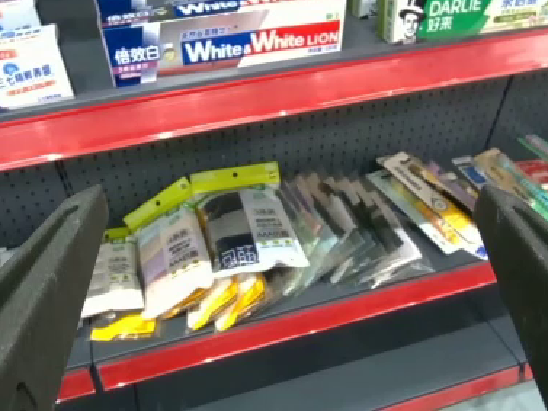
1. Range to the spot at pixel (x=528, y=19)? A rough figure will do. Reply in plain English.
It's roughly 20 inches from the lens.
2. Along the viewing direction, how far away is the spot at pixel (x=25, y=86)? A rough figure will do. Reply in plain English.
Close to 16 inches.
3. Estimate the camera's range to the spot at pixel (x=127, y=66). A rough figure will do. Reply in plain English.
Close to 16 inches.
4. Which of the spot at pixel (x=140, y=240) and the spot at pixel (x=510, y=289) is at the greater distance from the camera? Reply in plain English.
The more distant is the spot at pixel (x=140, y=240).
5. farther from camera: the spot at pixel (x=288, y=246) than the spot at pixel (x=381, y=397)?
no
